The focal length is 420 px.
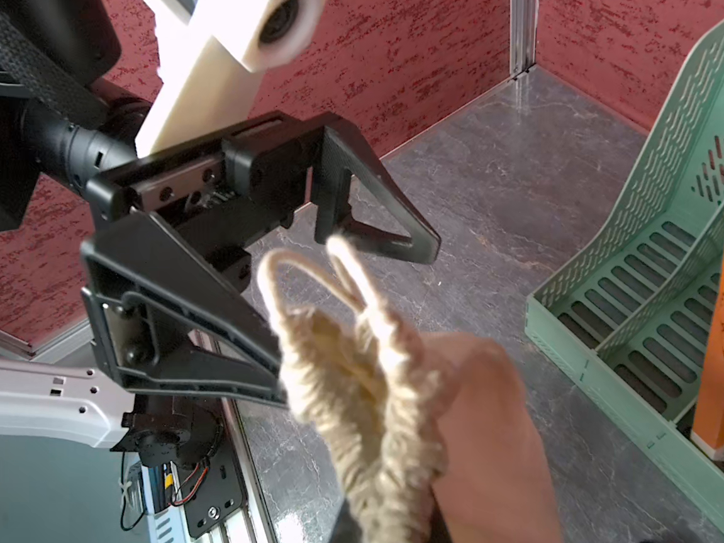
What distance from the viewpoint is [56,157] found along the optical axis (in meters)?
0.203

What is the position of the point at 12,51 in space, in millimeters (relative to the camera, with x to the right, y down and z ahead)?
(-135, -80, 167)

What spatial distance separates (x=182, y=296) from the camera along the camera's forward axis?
0.128 meters

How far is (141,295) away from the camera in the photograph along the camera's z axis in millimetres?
131

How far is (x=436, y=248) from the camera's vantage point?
20.4 cm

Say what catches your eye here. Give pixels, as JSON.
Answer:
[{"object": "drawstring", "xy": [273, 275]}]

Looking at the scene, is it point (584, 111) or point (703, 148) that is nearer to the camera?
point (703, 148)

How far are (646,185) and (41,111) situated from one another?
527mm

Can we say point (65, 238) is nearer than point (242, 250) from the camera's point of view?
No

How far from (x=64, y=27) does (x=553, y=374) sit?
1.673 feet

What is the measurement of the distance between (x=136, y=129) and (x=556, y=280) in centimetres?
42.7

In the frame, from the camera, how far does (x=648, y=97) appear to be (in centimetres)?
61.2

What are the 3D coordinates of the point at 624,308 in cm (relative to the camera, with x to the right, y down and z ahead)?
(31.9, 4.1, 49.9)

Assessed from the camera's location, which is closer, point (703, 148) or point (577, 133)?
point (703, 148)

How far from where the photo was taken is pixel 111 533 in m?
0.543

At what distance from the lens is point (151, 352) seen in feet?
0.514

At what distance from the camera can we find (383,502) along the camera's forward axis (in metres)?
0.071

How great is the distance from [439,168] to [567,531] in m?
0.492
